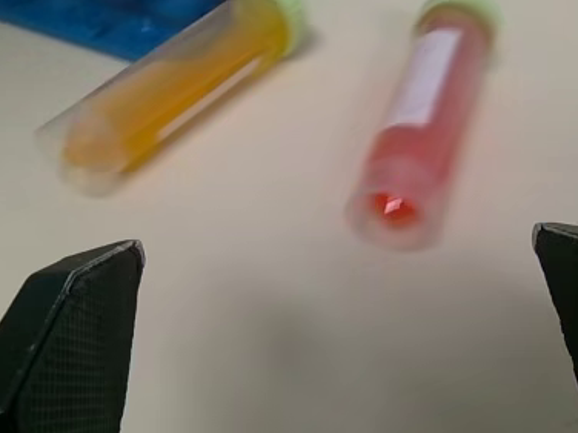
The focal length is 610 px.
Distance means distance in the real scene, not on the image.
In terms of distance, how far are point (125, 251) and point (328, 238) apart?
0.114 m

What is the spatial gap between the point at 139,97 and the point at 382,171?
9.2 centimetres

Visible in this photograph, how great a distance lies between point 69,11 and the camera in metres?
0.275

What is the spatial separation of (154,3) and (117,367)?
0.202 metres

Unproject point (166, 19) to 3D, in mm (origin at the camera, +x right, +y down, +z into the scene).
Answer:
(-51, -82, 258)

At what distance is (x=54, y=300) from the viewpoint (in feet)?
0.235

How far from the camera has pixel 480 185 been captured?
0.219m

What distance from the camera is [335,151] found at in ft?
0.755

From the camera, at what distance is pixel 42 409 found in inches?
2.52

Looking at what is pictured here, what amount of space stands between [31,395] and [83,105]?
6.85 inches

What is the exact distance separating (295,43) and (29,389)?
22.5 cm

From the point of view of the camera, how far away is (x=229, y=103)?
249 mm

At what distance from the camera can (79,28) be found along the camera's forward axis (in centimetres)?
27.1

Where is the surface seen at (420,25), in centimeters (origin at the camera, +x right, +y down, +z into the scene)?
(5.5, -8.0, 25.8)

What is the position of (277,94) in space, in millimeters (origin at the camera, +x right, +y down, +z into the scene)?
(-5, -50, 253)

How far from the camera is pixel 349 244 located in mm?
201

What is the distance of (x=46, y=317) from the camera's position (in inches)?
2.71
